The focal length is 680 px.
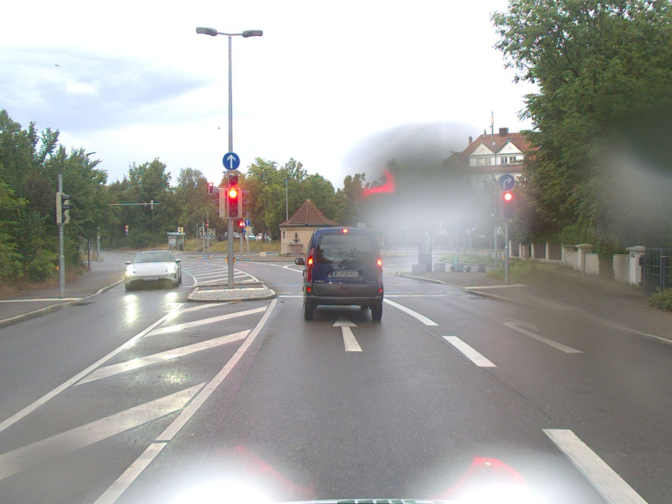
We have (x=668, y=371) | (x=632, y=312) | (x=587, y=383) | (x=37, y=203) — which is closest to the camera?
(x=587, y=383)

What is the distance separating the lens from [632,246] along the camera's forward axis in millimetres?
17802

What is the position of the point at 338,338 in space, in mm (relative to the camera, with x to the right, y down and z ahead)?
(41, 1366, 11213)

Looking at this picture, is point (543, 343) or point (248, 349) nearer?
point (248, 349)

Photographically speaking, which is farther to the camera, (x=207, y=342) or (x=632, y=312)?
(x=632, y=312)

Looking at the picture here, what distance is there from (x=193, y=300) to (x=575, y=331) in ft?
34.6

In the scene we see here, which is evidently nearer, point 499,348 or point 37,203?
point 499,348

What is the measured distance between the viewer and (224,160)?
22644 mm

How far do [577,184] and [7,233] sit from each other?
21.9 m

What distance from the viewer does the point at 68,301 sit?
20.7 meters

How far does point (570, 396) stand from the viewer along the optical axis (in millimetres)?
7037

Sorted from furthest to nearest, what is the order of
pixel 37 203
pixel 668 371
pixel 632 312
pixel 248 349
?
1. pixel 37 203
2. pixel 632 312
3. pixel 248 349
4. pixel 668 371

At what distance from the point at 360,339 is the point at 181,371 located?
3448 mm

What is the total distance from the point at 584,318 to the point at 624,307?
1.97 m

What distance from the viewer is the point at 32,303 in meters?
20.2

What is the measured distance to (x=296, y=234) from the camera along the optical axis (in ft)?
200

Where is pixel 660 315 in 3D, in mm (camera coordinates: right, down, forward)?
(6608, 1233, 13642)

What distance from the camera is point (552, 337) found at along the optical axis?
11.7m

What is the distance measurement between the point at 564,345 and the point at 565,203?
47.5 ft

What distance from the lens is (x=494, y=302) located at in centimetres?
1803

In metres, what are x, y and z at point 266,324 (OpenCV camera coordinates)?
(-1.33, 1.33, 13.05)

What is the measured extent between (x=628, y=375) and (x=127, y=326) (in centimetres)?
940

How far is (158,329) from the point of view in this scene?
12.8 m
